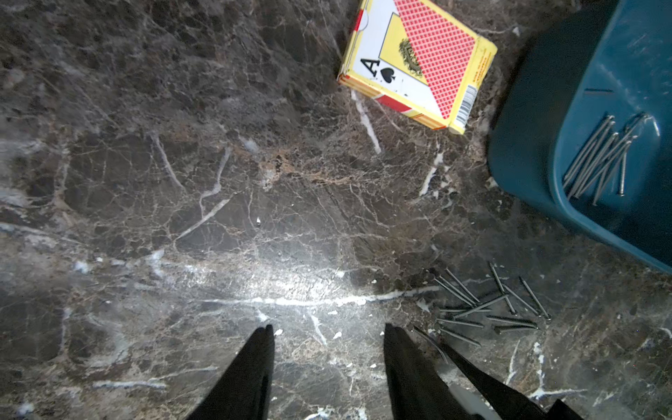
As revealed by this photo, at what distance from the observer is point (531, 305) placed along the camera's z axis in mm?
274

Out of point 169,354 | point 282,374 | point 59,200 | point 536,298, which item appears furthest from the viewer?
point 536,298

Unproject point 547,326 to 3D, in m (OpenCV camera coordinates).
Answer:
(0.267, 0.140, 0.288)

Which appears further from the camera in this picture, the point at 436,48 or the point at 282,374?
the point at 282,374

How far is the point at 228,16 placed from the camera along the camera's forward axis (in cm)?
14.9

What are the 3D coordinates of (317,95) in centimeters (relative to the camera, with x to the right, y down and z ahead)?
(-0.9, -7.4, 17.1)

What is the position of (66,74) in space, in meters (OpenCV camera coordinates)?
(-0.151, -0.069, 0.134)

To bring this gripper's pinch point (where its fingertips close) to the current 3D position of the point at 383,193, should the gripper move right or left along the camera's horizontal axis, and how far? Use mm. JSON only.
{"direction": "right", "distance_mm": 44}

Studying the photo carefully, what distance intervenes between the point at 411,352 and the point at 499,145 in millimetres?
192

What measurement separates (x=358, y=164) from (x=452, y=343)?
0.212 m

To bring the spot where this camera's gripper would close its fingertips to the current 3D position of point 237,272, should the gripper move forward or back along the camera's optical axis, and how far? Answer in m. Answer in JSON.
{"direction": "forward", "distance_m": 0.085}

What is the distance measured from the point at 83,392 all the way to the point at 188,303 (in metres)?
0.092

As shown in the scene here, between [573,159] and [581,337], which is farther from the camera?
[581,337]

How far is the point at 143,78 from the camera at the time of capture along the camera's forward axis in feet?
0.471

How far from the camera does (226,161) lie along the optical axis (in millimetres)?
164

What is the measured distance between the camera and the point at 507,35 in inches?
7.90

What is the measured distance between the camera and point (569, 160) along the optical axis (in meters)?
0.243

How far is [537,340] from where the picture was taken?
0.947ft

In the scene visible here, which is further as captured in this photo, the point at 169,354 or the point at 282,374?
the point at 282,374

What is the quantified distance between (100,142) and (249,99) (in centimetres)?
9.3

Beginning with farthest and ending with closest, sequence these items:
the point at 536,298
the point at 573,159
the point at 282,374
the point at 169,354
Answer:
the point at 536,298 > the point at 573,159 > the point at 282,374 > the point at 169,354

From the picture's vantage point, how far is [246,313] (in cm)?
18.8

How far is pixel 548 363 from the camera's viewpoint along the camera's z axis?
0.302 meters

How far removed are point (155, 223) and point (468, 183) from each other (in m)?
0.256

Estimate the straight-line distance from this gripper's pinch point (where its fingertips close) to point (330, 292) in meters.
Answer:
0.111

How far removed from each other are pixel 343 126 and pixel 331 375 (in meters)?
0.210

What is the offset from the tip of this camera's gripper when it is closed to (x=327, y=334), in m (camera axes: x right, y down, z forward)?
(-0.003, 0.059, 0.116)
